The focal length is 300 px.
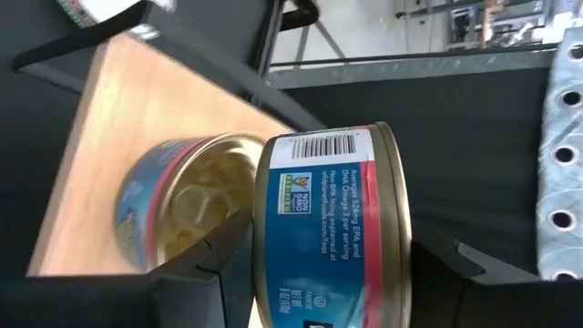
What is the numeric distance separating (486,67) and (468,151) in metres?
0.279

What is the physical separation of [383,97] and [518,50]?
1.396ft

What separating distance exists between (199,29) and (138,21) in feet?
0.803

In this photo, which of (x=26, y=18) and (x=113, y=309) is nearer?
(x=113, y=309)

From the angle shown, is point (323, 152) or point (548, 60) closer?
point (323, 152)

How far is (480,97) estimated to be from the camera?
931mm

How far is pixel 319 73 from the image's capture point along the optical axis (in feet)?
4.300

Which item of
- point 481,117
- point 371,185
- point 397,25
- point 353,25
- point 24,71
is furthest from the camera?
point 397,25

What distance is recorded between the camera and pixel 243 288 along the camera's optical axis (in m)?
0.077

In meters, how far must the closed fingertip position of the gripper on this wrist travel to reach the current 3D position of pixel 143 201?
0.076

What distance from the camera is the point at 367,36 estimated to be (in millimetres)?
2784

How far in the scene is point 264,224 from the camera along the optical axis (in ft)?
0.292

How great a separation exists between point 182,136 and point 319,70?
1.239 meters

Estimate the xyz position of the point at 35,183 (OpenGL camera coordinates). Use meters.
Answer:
(-0.196, -0.013, -0.223)

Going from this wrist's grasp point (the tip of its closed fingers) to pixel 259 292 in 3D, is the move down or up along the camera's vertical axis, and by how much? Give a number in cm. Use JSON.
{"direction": "down", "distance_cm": 2.0}

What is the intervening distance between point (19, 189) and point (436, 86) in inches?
43.28

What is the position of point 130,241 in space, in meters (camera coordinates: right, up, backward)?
(-0.071, -0.033, -0.129)

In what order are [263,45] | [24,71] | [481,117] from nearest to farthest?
[24,71]
[263,45]
[481,117]

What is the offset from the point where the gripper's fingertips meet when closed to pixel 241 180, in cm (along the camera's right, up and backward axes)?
(-3.6, 1.1, -3.9)

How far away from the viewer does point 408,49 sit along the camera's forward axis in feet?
12.651

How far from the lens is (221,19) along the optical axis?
1.147 feet

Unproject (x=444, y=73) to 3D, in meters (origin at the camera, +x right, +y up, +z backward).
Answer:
(0.523, 0.318, -1.006)

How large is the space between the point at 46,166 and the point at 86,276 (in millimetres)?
255

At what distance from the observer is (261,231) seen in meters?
0.089

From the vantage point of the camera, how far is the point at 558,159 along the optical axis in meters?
0.766

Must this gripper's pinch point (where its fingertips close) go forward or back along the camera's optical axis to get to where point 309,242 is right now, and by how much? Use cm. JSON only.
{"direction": "back", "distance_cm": 2.5}

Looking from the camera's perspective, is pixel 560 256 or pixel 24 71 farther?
pixel 560 256
